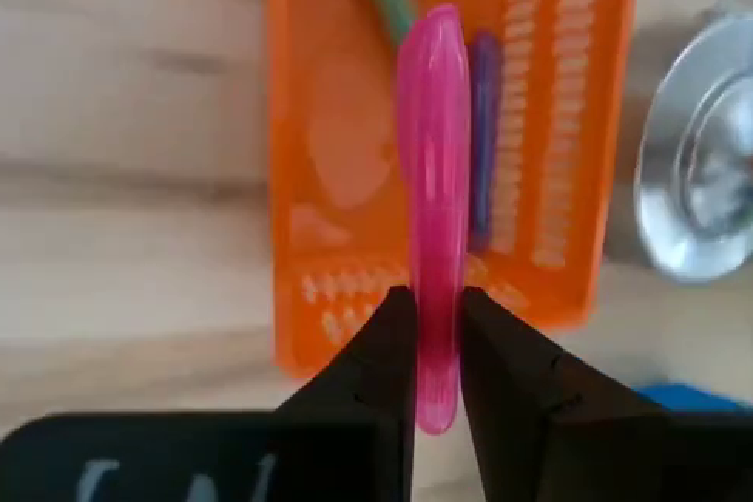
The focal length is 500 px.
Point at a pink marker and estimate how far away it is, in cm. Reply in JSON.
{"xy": [432, 68], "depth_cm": 9.6}
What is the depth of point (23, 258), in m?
0.148
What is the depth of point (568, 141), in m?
0.175
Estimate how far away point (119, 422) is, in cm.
3.5
